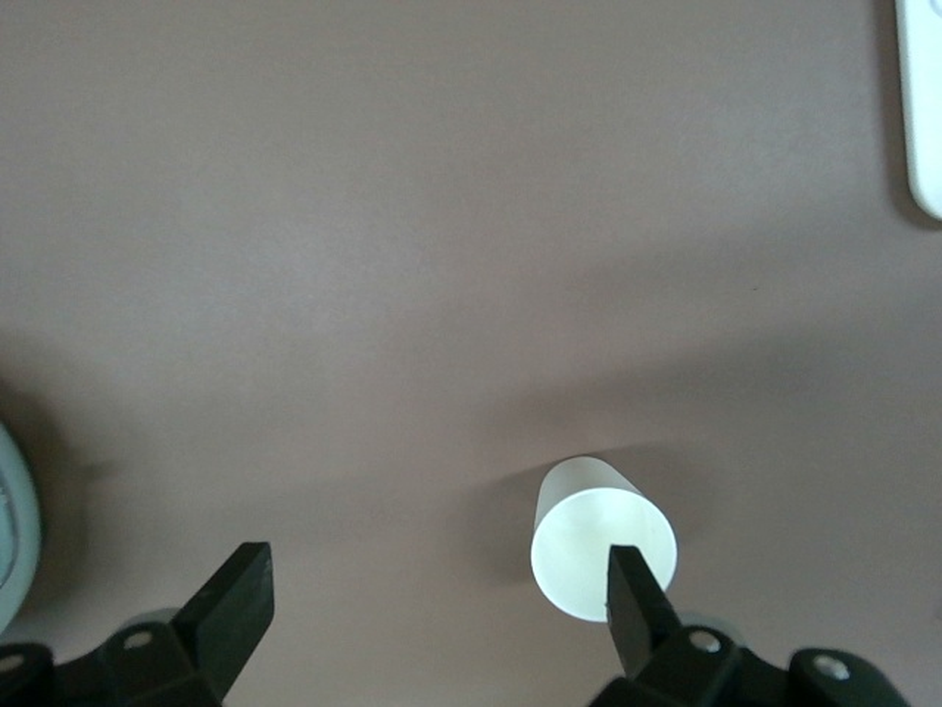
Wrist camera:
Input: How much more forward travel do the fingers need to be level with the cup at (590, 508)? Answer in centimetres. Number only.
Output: 13.6
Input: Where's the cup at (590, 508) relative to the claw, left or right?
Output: right
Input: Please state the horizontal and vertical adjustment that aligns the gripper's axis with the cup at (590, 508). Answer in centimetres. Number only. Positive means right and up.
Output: [7.1, -2.9]
